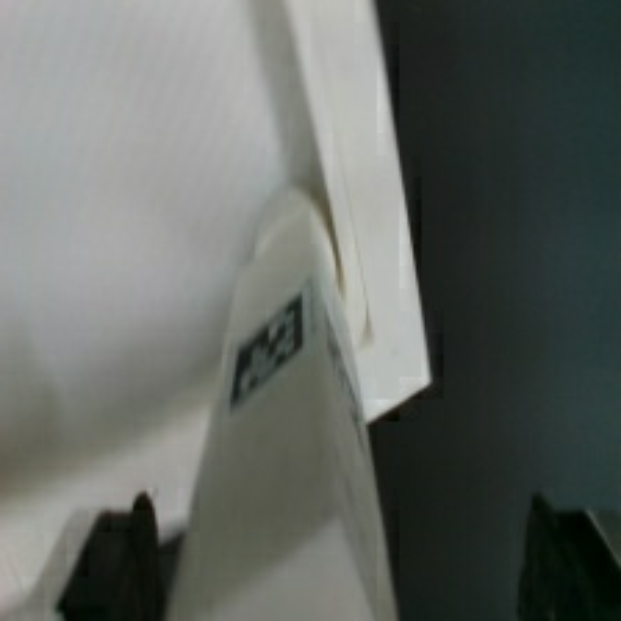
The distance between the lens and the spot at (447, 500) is 23.6cm.
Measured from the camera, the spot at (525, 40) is 18.9cm away.
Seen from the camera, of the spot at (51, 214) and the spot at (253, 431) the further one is the spot at (51, 214).
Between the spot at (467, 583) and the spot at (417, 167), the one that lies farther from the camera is the spot at (467, 583).
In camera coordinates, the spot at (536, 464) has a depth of 23.6cm.
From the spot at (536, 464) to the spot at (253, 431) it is 19.9cm.
